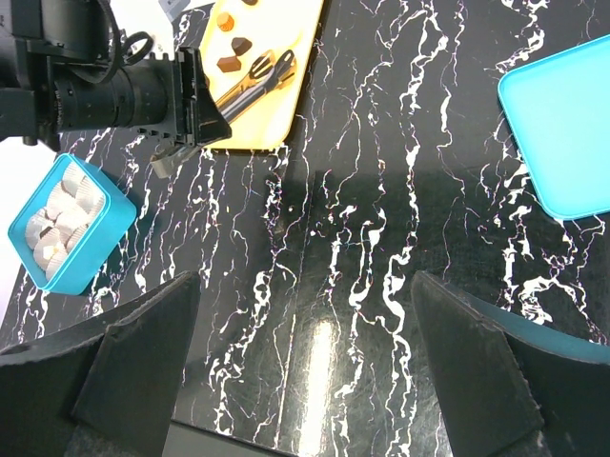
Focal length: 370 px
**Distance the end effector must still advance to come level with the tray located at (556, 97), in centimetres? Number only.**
29.3

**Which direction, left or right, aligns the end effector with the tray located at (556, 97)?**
right

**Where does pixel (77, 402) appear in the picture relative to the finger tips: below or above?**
below

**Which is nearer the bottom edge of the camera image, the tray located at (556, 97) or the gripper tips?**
the gripper tips

